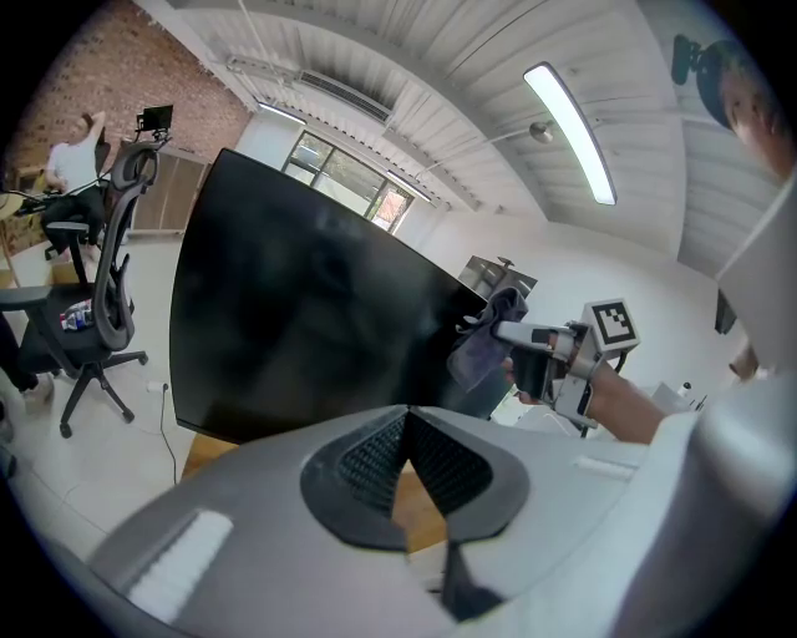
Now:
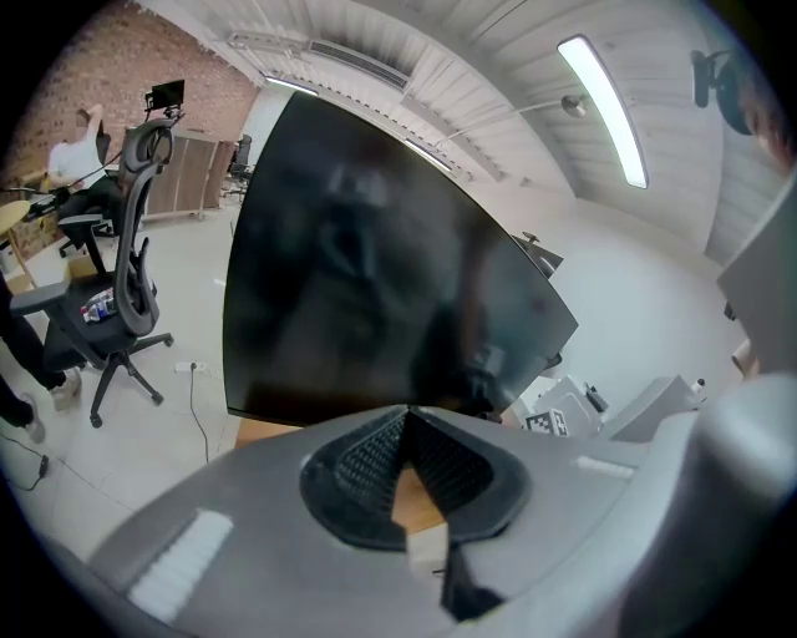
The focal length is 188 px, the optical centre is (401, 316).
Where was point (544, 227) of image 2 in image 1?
[519, 251]
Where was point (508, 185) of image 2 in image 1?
[484, 213]
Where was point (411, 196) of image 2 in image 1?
[307, 223]
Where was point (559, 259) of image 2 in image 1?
[534, 281]
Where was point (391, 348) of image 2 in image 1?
[309, 370]
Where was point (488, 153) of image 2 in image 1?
[465, 184]
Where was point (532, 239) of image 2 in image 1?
[507, 264]
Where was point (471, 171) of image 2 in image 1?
[449, 201]
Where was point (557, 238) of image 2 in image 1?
[531, 261]
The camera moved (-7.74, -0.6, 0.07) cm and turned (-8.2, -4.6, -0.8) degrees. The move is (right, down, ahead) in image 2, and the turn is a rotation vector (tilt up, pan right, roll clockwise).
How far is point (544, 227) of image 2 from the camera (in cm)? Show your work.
Match in image 1: (519, 251)
Lens distortion: too large to triangulate
Depth ≈ 211.0 cm
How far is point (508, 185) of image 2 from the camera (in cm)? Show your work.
Match in image 1: (484, 213)
Lens distortion: too large to triangulate
Depth ≈ 283.3 cm
